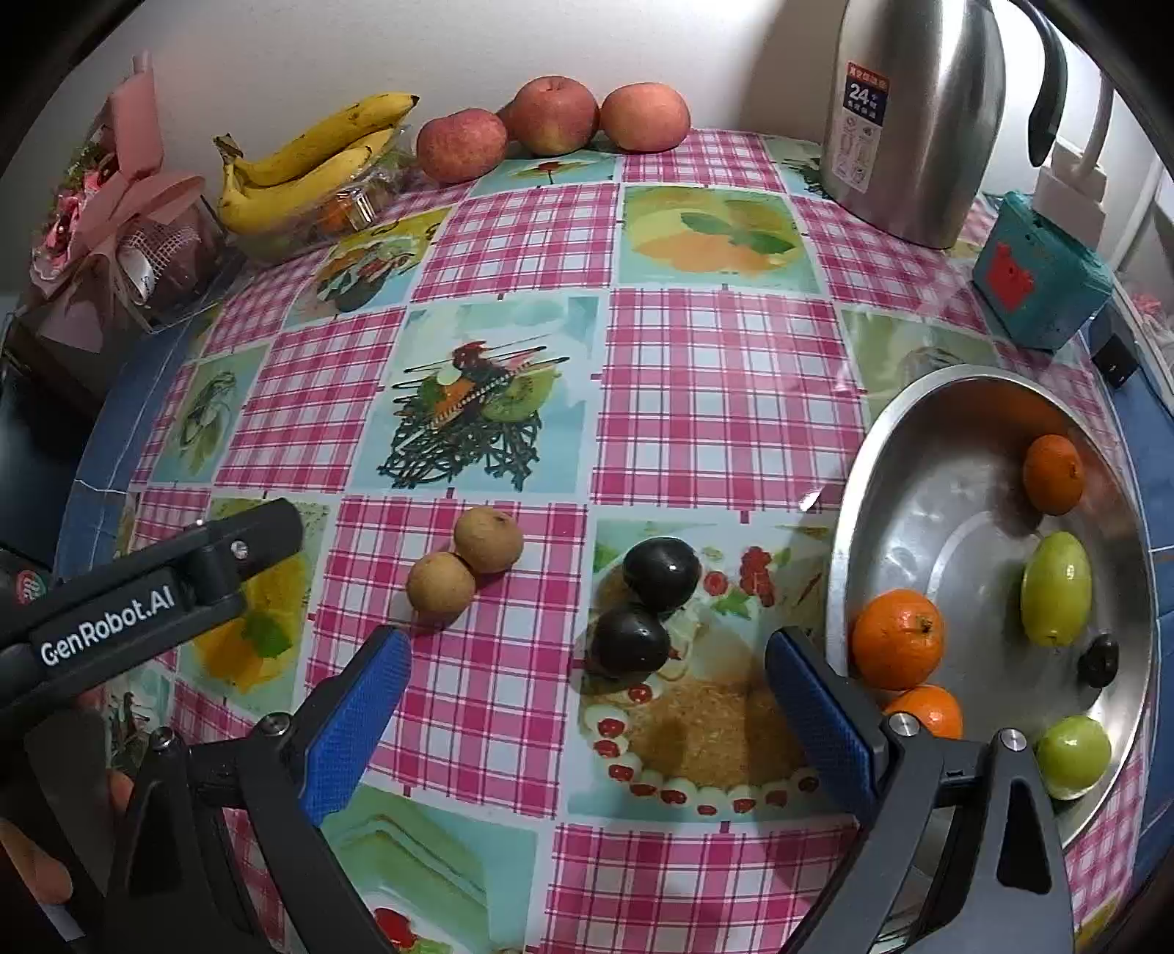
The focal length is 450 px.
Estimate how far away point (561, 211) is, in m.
0.254
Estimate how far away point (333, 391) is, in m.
0.227
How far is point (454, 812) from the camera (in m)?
0.139
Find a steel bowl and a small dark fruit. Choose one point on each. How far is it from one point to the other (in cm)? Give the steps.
Steel bowl: pixel (939, 518), depth ≈ 15.2 cm
Small dark fruit: pixel (662, 568), depth ≈ 14.6 cm
Gap across the image ≈ 13.0 cm
Depth gap = 15.2 - 14.6 = 0.6 cm
Distance = √(gap across the image² + depth gap²) = √(13.0² + 0.6²) = 13.0 cm
